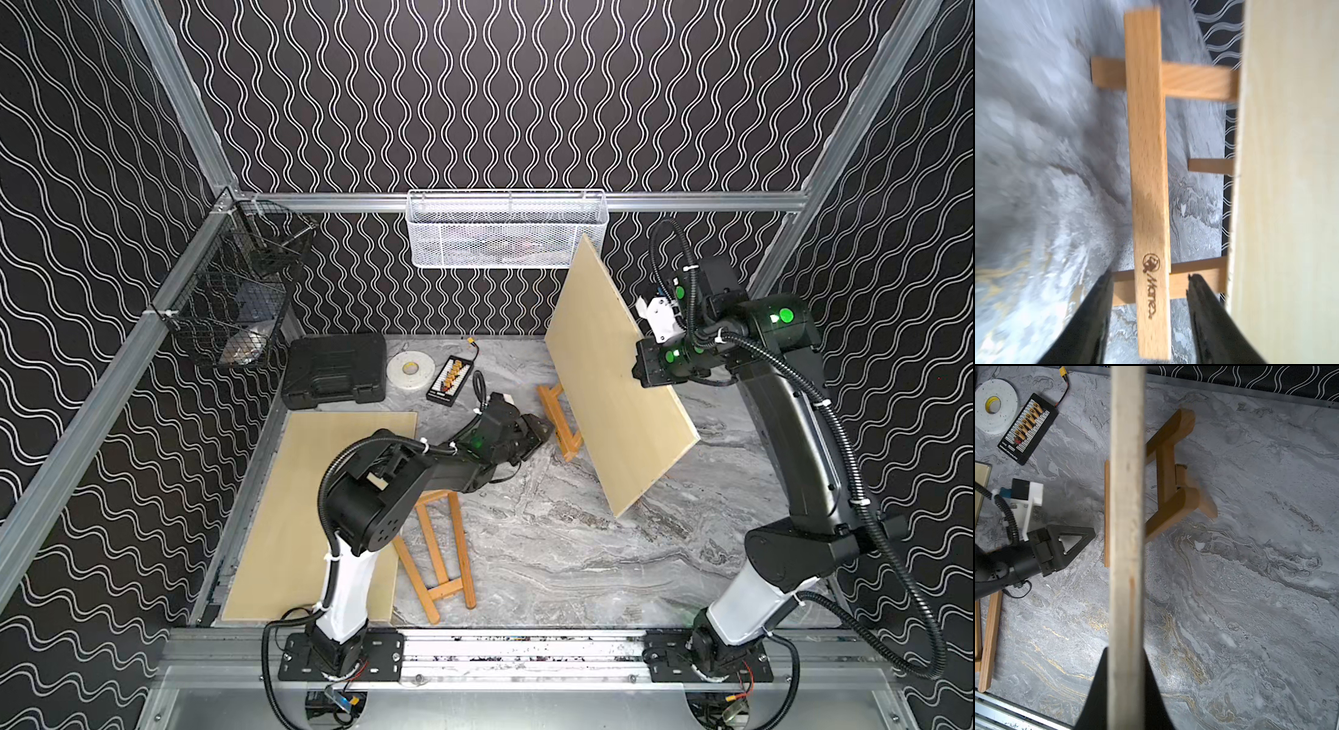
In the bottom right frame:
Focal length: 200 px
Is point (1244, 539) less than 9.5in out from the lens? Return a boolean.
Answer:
False
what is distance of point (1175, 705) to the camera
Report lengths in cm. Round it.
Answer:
41cm.
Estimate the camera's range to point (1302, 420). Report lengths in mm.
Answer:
468mm.
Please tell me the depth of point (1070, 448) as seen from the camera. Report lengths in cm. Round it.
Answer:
44cm.
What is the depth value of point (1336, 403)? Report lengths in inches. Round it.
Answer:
19in.
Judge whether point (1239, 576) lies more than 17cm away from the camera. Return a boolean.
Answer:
True
